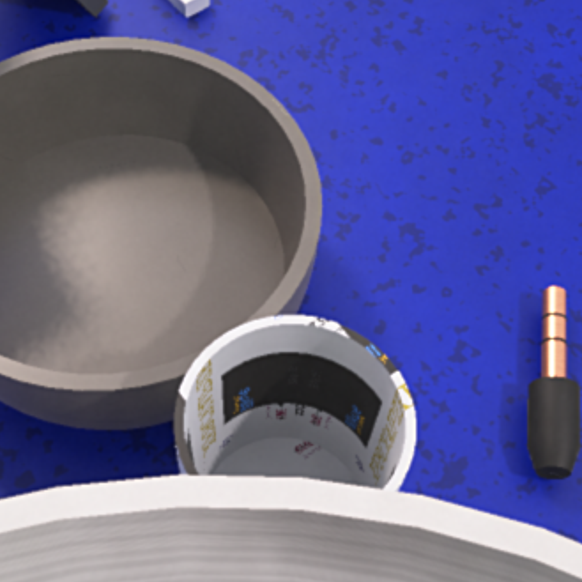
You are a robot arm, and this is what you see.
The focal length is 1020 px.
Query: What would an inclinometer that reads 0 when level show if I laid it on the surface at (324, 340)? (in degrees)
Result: 90 degrees
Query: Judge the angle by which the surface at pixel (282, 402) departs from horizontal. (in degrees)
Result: 88 degrees
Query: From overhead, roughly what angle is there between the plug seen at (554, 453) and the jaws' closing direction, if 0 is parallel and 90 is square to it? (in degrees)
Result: 80 degrees
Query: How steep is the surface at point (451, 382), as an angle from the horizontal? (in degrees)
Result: 0 degrees
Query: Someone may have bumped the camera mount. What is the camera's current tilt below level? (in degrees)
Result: 58 degrees
